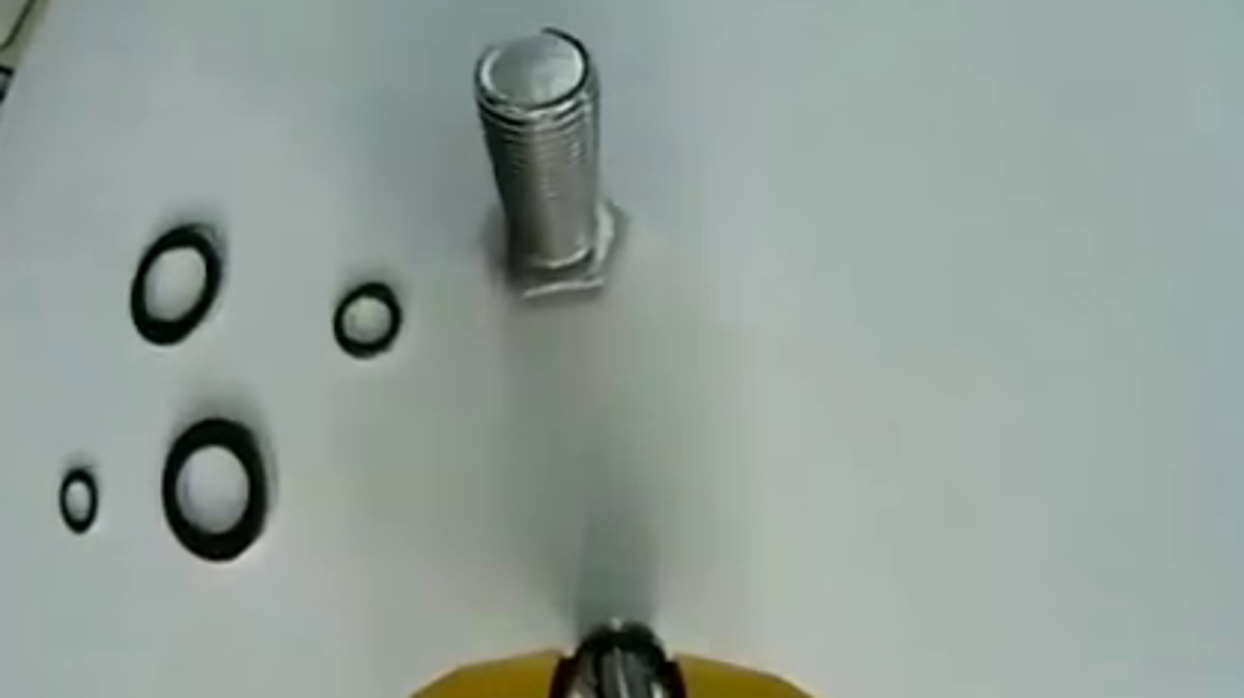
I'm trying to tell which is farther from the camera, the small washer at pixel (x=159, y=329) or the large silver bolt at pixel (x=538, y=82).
The small washer, I'd say.
